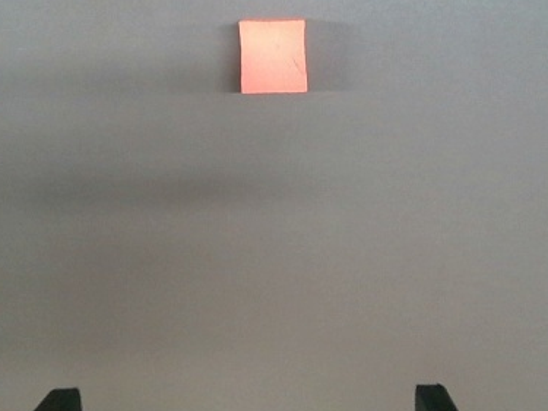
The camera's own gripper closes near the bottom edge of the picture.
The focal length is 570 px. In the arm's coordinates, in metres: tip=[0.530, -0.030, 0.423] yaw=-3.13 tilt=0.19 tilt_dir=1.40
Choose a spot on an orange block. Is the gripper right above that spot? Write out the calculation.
Orange block: at (274, 57)
Spot straight below the gripper: (285, 118)
Gap right in the image ~ -0.008 m
Gap up in the image ~ 0.065 m
Image right, in the arm's axes = (cos(yaw), sin(yaw)) = (cos(-3.13), sin(-3.13)) = (-1.000, -0.012)
Image up, in the arm's axes = (-sin(yaw), cos(yaw)) = (0.012, -1.000)
Move = gap right * image right + gap up * image up = -0.008 * (-1.000, -0.012) + 0.065 * (0.012, -1.000) = (0.009, -0.065) m
Target = tip + move = (0.530, -0.030) + (0.009, -0.065) = (0.539, -0.095) m
Length of the move = sqrt(0.009**2 + (-0.065)**2) = 0.066 m
Lined up (within 0.02 m)? 0.066 >= 0.02, so no
